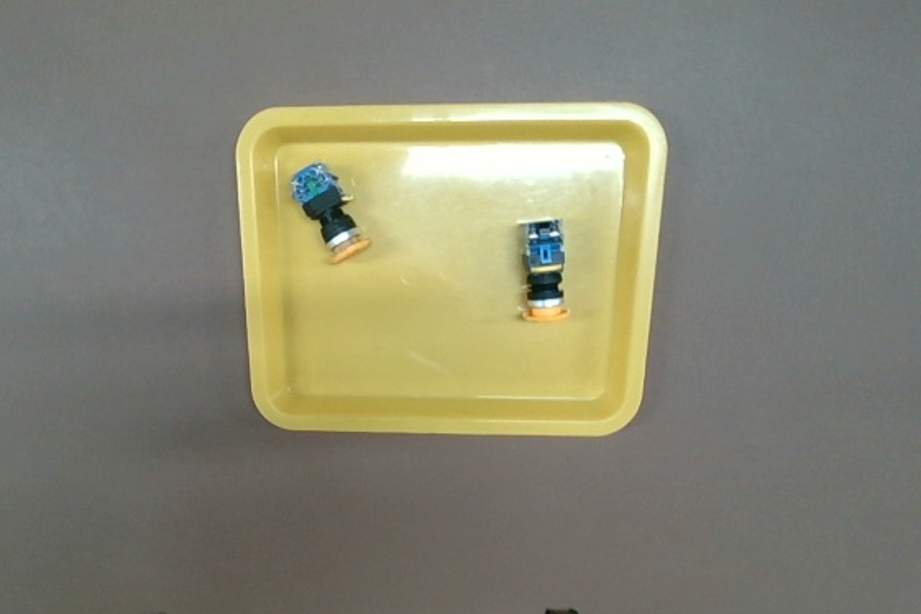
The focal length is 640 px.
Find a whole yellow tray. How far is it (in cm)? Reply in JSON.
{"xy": [445, 412], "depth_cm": 55.2}
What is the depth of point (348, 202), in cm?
52.8
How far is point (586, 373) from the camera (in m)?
0.553
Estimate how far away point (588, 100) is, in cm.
49.3
